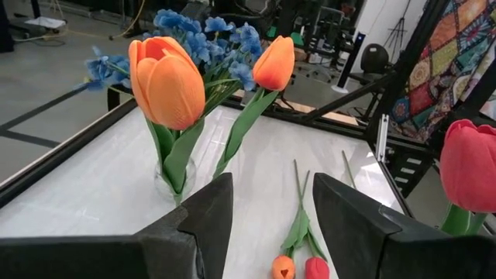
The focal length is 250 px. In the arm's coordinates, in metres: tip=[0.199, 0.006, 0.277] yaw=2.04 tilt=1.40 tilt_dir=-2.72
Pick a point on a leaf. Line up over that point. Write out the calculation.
Leaf: pixel (176, 160)
Going straight down, the gripper lands: below the picture
Error right in the picture ≈ -0.052 m
Error up in the picture ≈ 0.052 m
Picture right, in the arm's axes = (cos(yaw), sin(yaw)) = (cos(2.04), sin(2.04)) = (-0.452, 0.892)
Picture up, in the arm's axes = (-sin(yaw), cos(yaw)) = (-0.892, -0.452)
Move = error right * picture right + error up * picture up = -0.052 * (-0.452, 0.892) + 0.052 * (-0.892, -0.452) = (-0.023, -0.070) m
Target = tip + move = (0.199, 0.006) + (-0.023, -0.070) = (0.176, -0.064) m
Distance to move = sqrt((-0.023)^2 + (-0.070)^2) = 0.074 m
Lined up before the move (within 0.02 m)? 0.074 >= 0.02, so no
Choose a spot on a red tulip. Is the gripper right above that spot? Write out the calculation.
Red tulip: pixel (469, 149)
Going straight down, the gripper lands: below the picture
Error right in the picture ≈ 0.091 m
Error up in the picture ≈ 0.016 m
Picture right, in the arm's axes = (cos(yaw), sin(yaw)) = (cos(2.04), sin(2.04)) = (-0.452, 0.892)
Picture up, in the arm's axes = (-sin(yaw), cos(yaw)) = (-0.892, -0.452)
Move = error right * picture right + error up * picture up = 0.091 * (-0.452, 0.892) + 0.016 * (-0.892, -0.452) = (-0.055, 0.074) m
Target = tip + move = (0.199, 0.006) + (-0.055, 0.074) = (0.144, 0.080) m
Distance to move = sqrt((-0.055)^2 + 0.074^2) = 0.092 m
Lined up (within 0.02 m)? 0.092 >= 0.02, so no
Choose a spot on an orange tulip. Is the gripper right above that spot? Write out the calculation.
Orange tulip: pixel (166, 77)
Going straight down, the gripper lands: below the picture
Error right in the picture ≈ -0.053 m
Error up in the picture ≈ 0.019 m
Picture right, in the arm's axes = (cos(yaw), sin(yaw)) = (cos(2.04), sin(2.04)) = (-0.452, 0.892)
Picture up, in the arm's axes = (-sin(yaw), cos(yaw)) = (-0.892, -0.452)
Move = error right * picture right + error up * picture up = -0.053 * (-0.452, 0.892) + 0.019 * (-0.892, -0.452) = (0.007, -0.056) m
Target = tip + move = (0.199, 0.006) + (0.007, -0.056) = (0.206, -0.050) m
Distance to move = sqrt(0.007^2 + (-0.056)^2) = 0.056 m
Lined up (within 0.02 m)? 0.056 >= 0.02, so no
